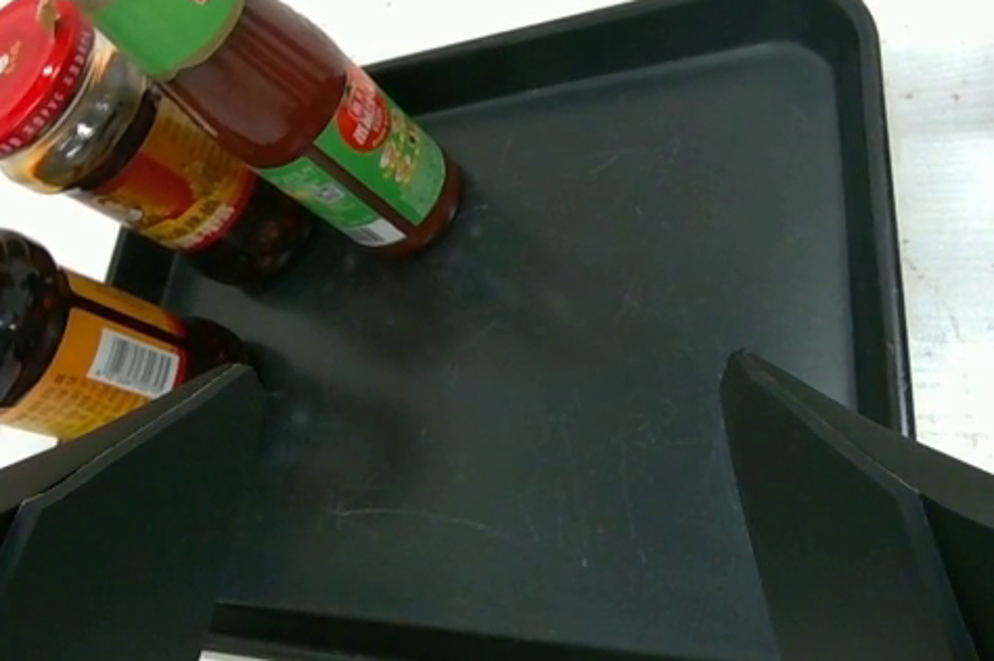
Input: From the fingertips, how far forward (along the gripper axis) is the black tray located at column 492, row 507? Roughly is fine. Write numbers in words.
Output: Forty millimetres.
